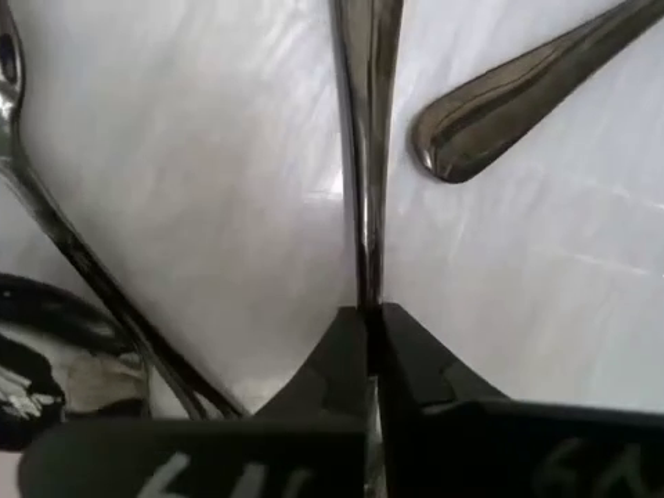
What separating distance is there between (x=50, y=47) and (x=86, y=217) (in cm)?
2.8

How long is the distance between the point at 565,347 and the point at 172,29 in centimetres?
10.3

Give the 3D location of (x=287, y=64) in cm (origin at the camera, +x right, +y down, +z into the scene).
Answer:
(-0.8, -3.2, 7.8)

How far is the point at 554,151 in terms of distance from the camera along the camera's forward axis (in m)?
0.093

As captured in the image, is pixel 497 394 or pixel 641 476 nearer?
pixel 641 476

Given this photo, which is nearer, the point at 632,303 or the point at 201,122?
the point at 201,122

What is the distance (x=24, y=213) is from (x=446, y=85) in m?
0.079

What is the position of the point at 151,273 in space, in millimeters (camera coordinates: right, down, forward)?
(-33, 4, 79)

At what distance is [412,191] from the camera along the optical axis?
0.088 meters

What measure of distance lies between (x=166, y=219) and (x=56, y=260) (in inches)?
0.82

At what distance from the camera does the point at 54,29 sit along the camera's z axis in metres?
0.069

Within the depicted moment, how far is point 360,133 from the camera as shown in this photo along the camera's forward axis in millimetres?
83

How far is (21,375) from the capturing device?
0.070m

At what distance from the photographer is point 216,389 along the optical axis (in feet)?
0.287

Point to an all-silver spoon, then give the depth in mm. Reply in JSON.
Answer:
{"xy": [363, 154], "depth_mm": 84}

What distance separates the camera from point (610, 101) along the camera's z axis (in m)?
0.093

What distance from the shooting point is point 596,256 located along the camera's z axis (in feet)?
0.329

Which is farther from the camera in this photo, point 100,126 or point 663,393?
point 663,393
